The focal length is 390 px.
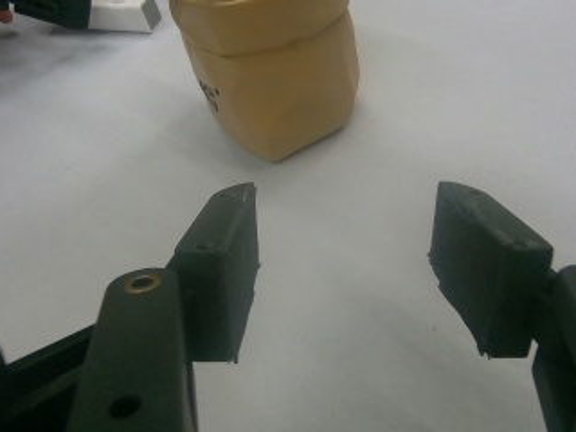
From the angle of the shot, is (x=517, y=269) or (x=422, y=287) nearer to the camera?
(x=517, y=269)

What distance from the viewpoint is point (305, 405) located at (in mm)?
125

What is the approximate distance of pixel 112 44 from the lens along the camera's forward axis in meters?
0.281

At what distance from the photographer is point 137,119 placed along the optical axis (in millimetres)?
227

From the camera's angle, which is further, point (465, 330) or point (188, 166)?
point (188, 166)

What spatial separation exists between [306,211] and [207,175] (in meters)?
0.055

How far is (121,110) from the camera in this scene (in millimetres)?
234

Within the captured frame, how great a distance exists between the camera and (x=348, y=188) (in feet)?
0.563

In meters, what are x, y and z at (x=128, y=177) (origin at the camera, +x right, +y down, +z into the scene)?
(-0.079, -0.019, 0.201)

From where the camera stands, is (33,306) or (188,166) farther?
(188,166)

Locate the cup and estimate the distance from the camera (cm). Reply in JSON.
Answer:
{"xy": [274, 72], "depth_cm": 14.7}

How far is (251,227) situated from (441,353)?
0.255 ft

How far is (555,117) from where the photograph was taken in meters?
0.172

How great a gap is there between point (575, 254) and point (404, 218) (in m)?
0.063

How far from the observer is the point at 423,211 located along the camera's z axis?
0.516 ft

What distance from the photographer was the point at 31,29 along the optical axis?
0.313m

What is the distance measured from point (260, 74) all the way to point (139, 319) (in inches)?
4.27

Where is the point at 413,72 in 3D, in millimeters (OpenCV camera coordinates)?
(68, -78, 207)
